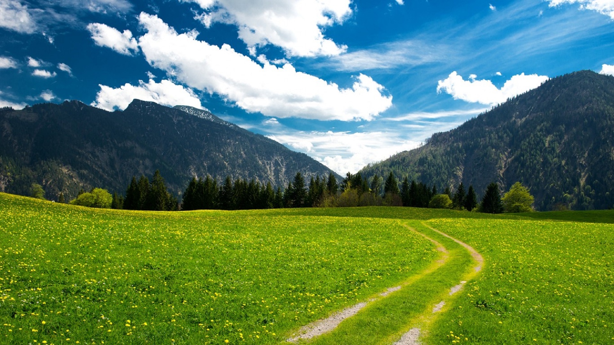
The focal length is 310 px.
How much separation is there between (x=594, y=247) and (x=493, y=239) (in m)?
9.90

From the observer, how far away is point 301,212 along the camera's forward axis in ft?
243

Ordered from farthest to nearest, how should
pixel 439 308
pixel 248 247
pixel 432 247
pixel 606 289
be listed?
pixel 432 247, pixel 248 247, pixel 606 289, pixel 439 308

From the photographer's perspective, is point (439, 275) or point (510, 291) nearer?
point (510, 291)

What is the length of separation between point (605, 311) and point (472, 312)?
727cm

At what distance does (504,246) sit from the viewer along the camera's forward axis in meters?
36.5

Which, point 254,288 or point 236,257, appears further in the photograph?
point 236,257

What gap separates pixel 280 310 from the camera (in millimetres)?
15969

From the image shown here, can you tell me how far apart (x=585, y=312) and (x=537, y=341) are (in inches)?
231

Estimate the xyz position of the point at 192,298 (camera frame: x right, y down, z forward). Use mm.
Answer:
(-6088, 6711, 16594)

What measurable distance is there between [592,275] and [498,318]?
14930mm

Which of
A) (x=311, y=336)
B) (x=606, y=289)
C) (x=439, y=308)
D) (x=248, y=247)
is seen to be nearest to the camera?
(x=311, y=336)

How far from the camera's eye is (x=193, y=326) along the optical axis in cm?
1364

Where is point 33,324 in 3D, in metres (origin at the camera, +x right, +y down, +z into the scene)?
(-10.54, 5.87, 11.98)

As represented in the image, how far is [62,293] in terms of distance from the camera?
1490 centimetres

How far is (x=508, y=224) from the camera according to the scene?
54.2 m

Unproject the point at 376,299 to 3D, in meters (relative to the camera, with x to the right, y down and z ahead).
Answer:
(4.15, 7.63, 18.62)

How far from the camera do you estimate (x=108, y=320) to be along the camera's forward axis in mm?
13109

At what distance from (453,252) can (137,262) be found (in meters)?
30.8

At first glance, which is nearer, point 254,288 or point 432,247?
point 254,288

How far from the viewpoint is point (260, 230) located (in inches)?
1631

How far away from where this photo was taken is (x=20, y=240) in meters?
21.9

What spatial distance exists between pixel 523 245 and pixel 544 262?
10193 mm
